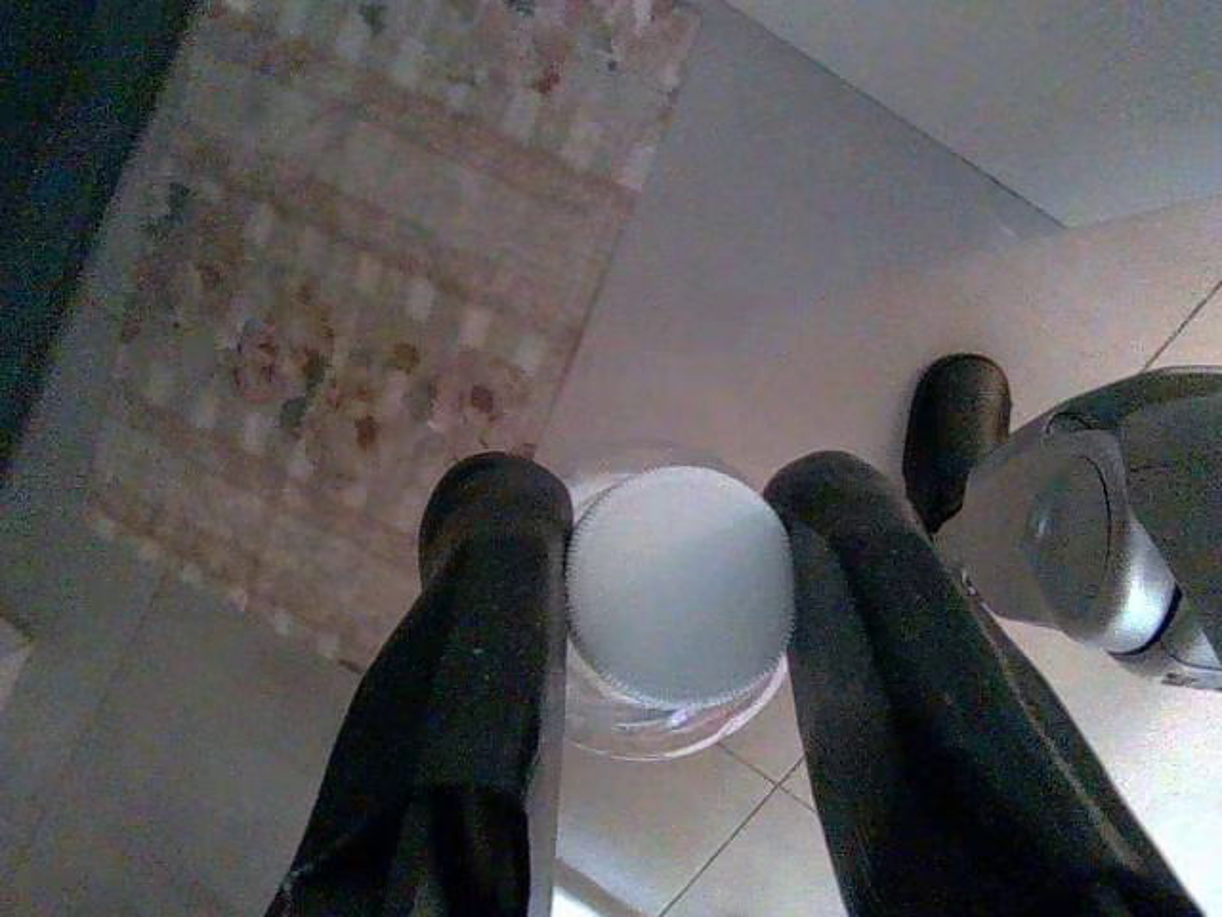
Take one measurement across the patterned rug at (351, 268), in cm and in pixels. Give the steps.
Physical span ≈ 43.6 cm
Edges: (126, 176), (569, 358)
Span in pixels = √((569 − 126)² + (358 − 176)²) = 479 px
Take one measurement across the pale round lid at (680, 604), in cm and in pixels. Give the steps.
Physical span ≈ 2.7 cm
Edges: (674, 466), (685, 703)
Span in pixels = √((685 − 674)² + (703 − 466)²) = 237 px
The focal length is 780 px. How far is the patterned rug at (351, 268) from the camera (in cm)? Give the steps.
Distance from the camera = focal length × physical span ÷ span in pixels = 780 × 43.6 ÷ 479 = 71.0 cm
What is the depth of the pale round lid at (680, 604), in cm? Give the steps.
Distance from the camera = focal length × physical span ÷ span in pixels = 780 × 2.7 ÷ 237 = 8.9 cm
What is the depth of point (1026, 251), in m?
0.567
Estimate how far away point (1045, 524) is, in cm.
29.5
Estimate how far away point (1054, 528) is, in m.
0.289
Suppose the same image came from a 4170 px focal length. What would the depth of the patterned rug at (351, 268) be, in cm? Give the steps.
Distance from the camera = focal length × physical span ÷ span in pixels = 4170 × 43.6 ÷ 479 = 379.6 cm
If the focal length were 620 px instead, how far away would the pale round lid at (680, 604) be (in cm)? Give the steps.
Distance from the camera = focal length × physical span ÷ span in pixels = 620 × 2.7 ÷ 237 = 7.1 cm
